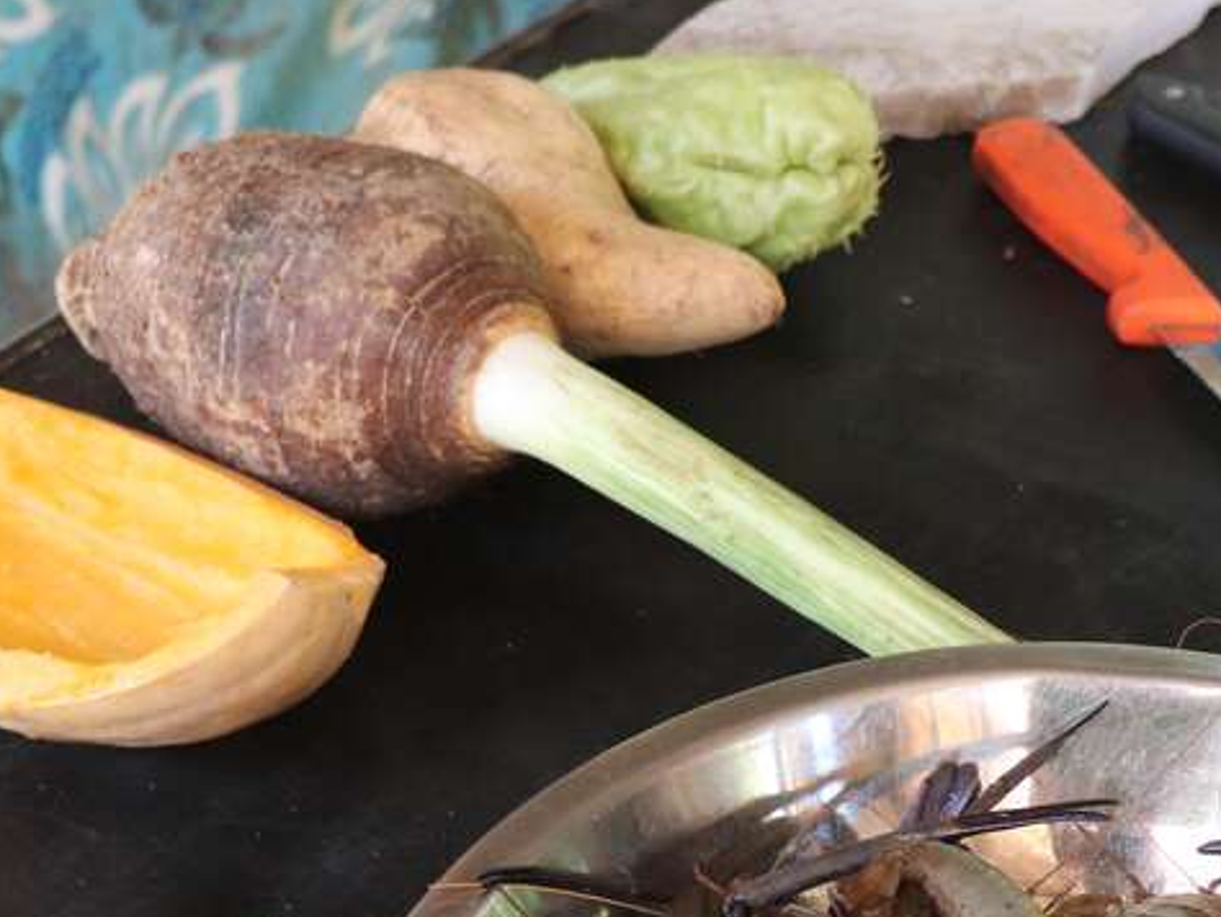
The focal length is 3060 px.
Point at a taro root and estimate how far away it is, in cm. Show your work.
Position in the image: (421, 367)
Endpoints: (117, 217), (998, 637)
Apparent size = √((998 − 117)² + (637 − 217)²) = 976 px
Real size ≈ 26.9 cm
Distance = focal length × real size / apparent size = 3060 × 26.9 / 976 = 84.3 cm
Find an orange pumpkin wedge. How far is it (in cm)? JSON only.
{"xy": [24, 549], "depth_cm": 84.1}
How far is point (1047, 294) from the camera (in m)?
0.978
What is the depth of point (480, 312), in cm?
84.7
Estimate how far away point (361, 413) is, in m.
0.836
